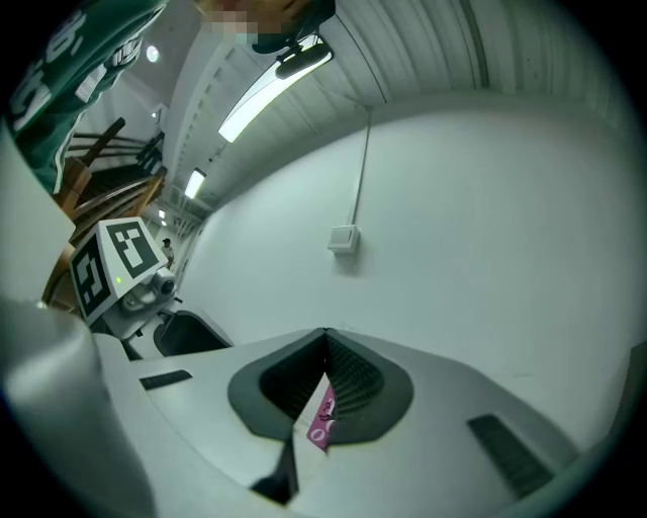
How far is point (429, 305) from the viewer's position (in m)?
0.308

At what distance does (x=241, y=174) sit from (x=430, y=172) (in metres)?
2.177

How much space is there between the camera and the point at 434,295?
0.310m

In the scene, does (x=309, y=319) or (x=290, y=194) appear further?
(x=290, y=194)

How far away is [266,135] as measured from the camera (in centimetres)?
122.0

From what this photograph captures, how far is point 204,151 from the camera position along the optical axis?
141.6 centimetres

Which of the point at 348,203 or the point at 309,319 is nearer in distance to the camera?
the point at 309,319

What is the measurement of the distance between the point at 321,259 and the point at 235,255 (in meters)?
0.787

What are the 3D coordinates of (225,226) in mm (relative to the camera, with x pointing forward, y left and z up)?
(1450, 1075, 324)

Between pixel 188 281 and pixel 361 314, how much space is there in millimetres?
2293

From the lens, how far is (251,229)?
1.016 meters

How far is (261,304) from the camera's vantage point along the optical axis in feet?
2.058

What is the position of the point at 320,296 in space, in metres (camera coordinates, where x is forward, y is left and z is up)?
(0.480, 0.017, -0.130)

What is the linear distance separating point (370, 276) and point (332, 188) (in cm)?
47.4

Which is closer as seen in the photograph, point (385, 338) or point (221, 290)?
point (385, 338)

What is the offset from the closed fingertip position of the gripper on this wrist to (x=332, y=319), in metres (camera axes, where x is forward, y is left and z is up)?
(0.320, -0.024, -0.130)

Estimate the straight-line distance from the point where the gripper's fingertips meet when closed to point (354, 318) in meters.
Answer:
0.320

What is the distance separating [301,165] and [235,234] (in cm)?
78.0

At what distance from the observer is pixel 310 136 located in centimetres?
119.4

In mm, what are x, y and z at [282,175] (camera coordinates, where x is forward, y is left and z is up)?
(1123, 353, 652)

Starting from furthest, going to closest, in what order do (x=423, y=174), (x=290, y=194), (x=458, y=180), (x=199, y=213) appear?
(x=199, y=213) > (x=290, y=194) > (x=423, y=174) > (x=458, y=180)

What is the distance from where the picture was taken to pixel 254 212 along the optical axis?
1.117m

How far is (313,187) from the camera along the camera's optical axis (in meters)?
0.782

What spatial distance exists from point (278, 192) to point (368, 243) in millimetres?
829

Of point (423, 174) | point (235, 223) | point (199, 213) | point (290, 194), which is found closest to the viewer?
point (423, 174)

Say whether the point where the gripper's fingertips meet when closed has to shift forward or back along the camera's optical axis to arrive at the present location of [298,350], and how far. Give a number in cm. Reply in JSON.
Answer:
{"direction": "back", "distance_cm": 2.7}

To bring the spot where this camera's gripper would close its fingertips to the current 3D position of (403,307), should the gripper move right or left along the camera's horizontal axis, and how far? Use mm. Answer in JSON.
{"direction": "right", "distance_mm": 195}
